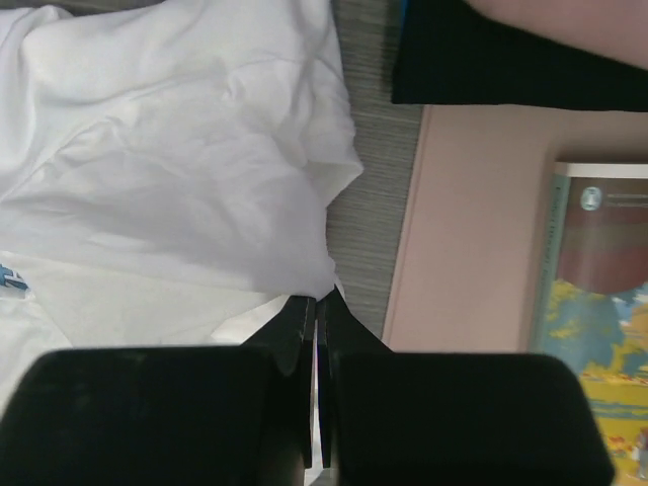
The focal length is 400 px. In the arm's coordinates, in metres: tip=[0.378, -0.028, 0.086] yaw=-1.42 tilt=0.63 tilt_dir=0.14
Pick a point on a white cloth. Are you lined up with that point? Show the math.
White cloth: pixel (178, 156)
Spot straight below the gripper: (319, 244)
Offset right in the picture: about -0.058 m
Offset up in the picture: about 0.048 m
Picture right, in the arm's axes = (cos(yaw), sin(yaw)) = (cos(-1.42), sin(-1.42)) = (0.150, -0.989)
Picture up, in the arm's axes = (-sin(yaw), cos(yaw)) = (0.989, 0.150)
Move = offset right * picture right + offset up * picture up = -0.058 * (0.150, -0.989) + 0.048 * (0.989, 0.150) = (0.039, 0.065) m
New position = tip + move = (0.378, -0.028) + (0.039, 0.065) = (0.417, 0.037) m
Length of the move = sqrt(0.039^2 + 0.065^2) = 0.076 m
Lined up (within 0.02 m)? 0.076 >= 0.02, so no
